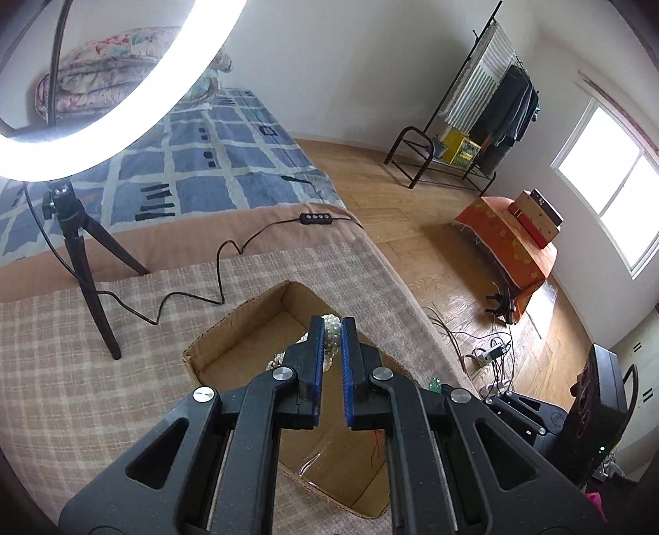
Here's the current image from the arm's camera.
Could you check which is nearer to the camera, pixel column 407, row 152 or pixel column 348, row 256?
pixel column 348, row 256
Tell me the distance from the viewpoint to pixel column 332, row 300. Report lengths in centimeters.
38.4
Which is the far one, pixel column 474, row 344 or pixel column 398, row 315?
pixel column 474, row 344
In this image, is pixel column 307, row 178 over 40 cm away from the camera?
yes
What's the range from the camera to pixel column 505, row 230 (centimeters)?
124.2
Checking: how far is pixel column 332, row 300 from pixel column 398, row 315 (centimeters)?
11.8
Please estimate how far pixel column 474, row 344 lies from pixel column 407, row 152. Report lengths in centimeters.
172.4
